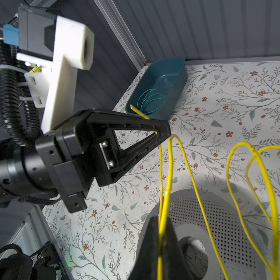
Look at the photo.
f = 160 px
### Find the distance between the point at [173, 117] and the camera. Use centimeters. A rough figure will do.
49

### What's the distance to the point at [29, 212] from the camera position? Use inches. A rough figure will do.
26

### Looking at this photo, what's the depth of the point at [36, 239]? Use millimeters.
569

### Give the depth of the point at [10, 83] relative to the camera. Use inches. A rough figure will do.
6

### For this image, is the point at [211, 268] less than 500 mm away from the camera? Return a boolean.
true

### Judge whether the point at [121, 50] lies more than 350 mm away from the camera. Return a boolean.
true

